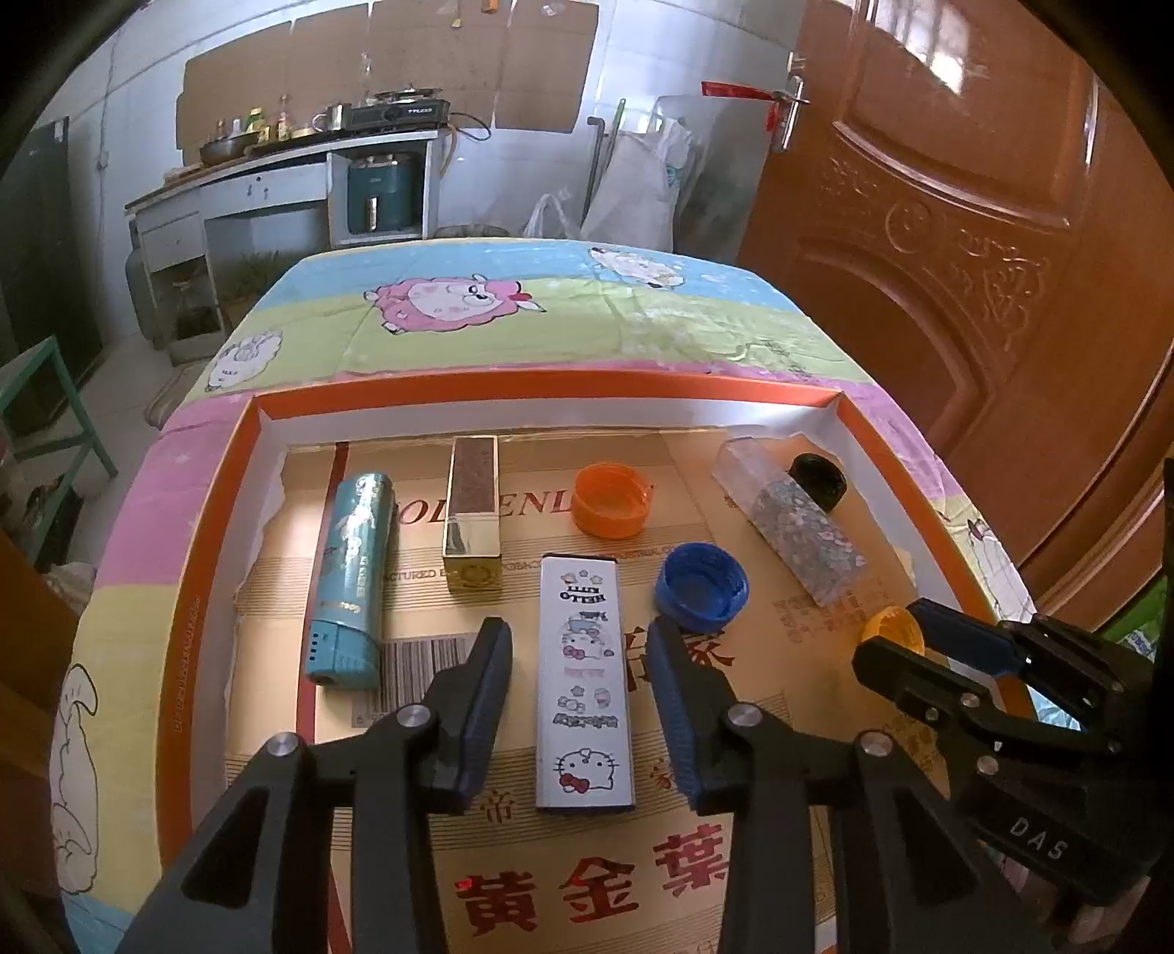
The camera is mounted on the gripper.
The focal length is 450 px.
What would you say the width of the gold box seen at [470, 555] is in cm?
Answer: 1.6 centimeters
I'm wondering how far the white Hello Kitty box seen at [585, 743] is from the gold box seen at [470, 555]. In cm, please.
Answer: 6.3 centimeters
